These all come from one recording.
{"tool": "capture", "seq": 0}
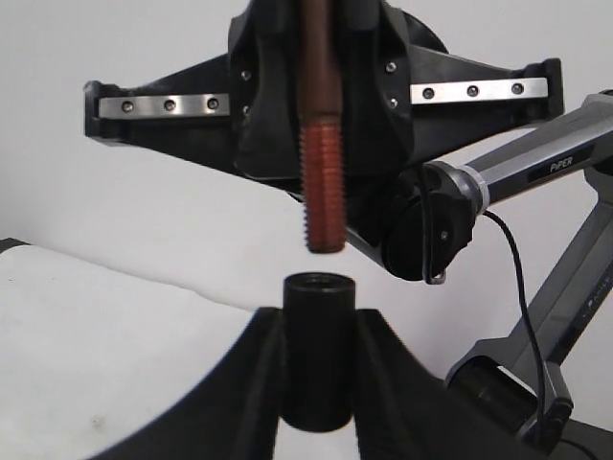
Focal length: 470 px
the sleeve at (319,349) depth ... 104 mm
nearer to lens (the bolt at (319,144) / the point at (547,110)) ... the bolt at (319,144)
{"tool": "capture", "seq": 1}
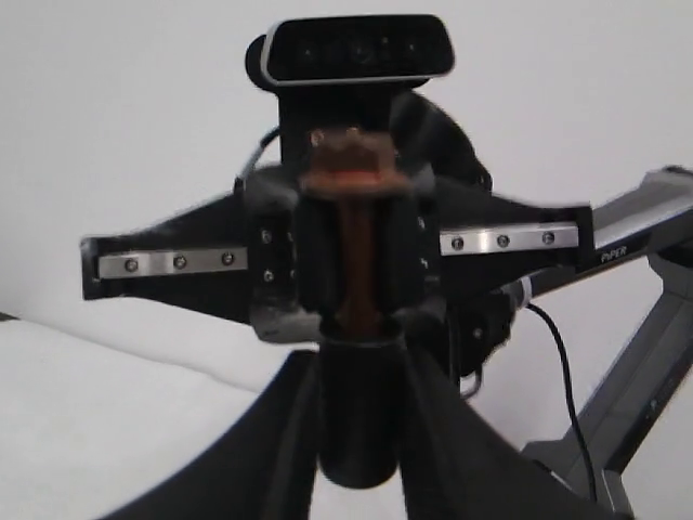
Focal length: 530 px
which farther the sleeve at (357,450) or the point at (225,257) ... the point at (225,257)
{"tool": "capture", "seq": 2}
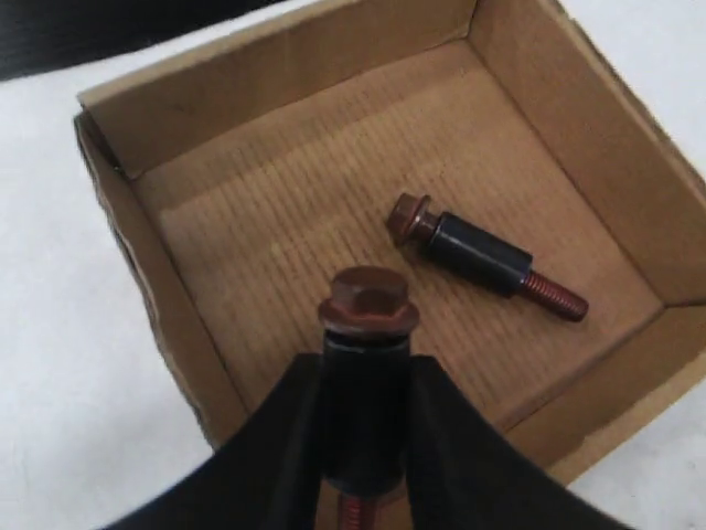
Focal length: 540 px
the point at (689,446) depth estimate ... 189 mm
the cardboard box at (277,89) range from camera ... 199 mm
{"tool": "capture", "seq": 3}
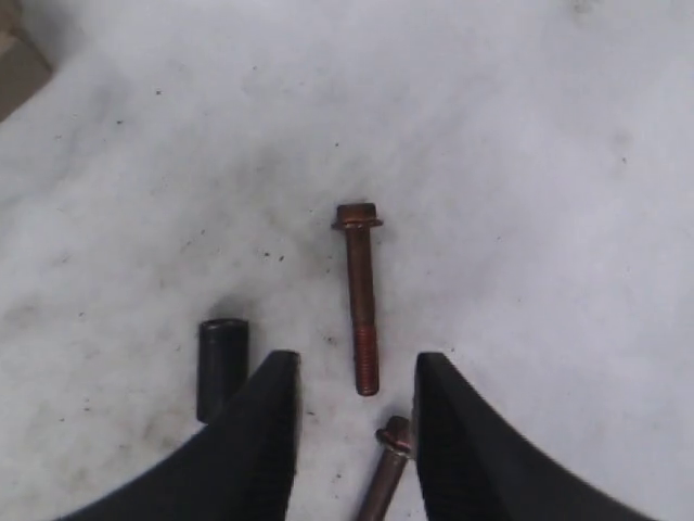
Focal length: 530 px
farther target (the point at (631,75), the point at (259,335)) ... the point at (631,75)
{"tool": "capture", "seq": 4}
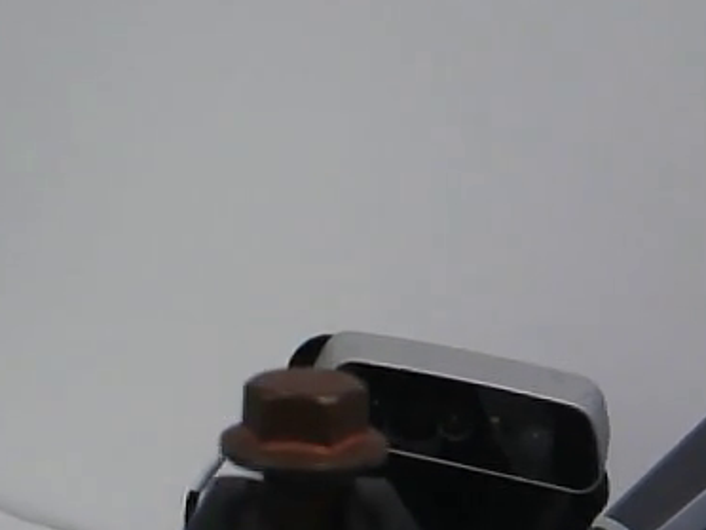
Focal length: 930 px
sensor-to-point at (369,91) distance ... 616 mm
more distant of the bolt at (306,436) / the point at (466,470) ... the point at (466,470)
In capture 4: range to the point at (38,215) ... 683 mm
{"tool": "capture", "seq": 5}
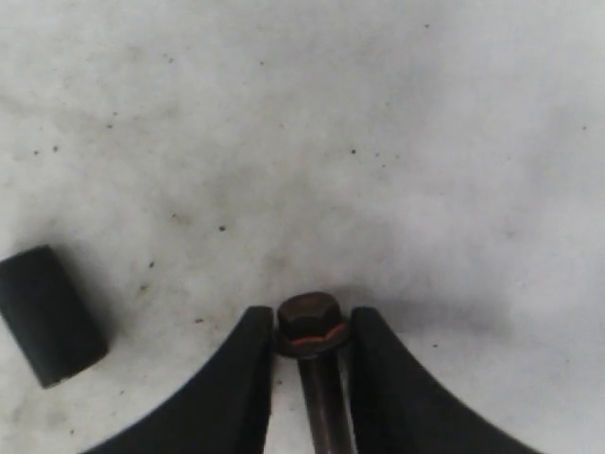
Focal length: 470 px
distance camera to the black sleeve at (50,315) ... 119 mm
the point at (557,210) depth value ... 123 mm
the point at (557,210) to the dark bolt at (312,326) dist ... 71 mm
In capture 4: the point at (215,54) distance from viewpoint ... 628 mm
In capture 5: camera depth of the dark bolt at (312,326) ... 109 mm
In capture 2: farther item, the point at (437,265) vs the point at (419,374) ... the point at (437,265)
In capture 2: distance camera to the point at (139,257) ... 153 mm
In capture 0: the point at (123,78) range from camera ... 664 mm
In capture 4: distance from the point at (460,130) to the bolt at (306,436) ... 526 mm
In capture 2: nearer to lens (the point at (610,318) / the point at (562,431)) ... the point at (562,431)
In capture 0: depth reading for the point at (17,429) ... 423 mm
